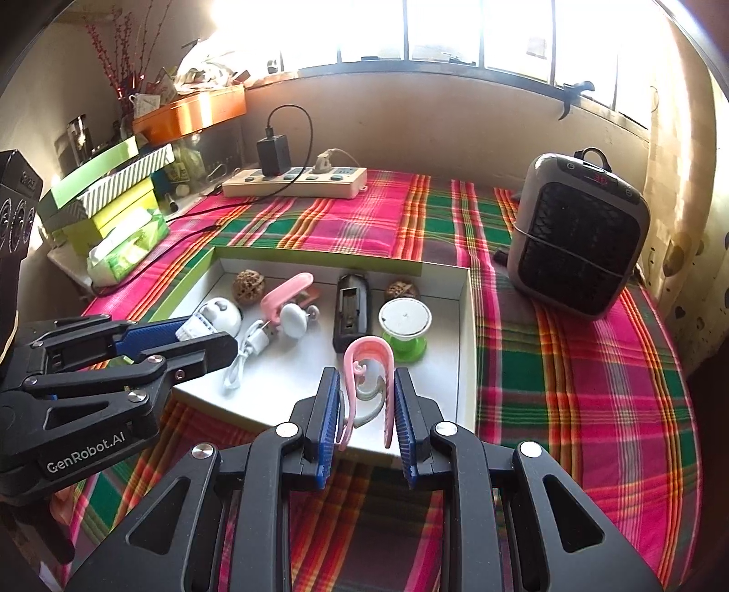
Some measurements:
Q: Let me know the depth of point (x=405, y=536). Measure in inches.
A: Around 4.4 inches.
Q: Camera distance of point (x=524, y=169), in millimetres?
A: That's 424 millimetres.
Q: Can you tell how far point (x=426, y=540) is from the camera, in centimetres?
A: Roughly 10.9 centimetres.
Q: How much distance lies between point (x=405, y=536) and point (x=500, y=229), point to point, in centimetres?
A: Estimated: 34.3 centimetres.
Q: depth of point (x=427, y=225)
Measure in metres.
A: Roughly 0.327 metres.
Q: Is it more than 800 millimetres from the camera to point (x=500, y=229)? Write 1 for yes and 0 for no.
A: 0
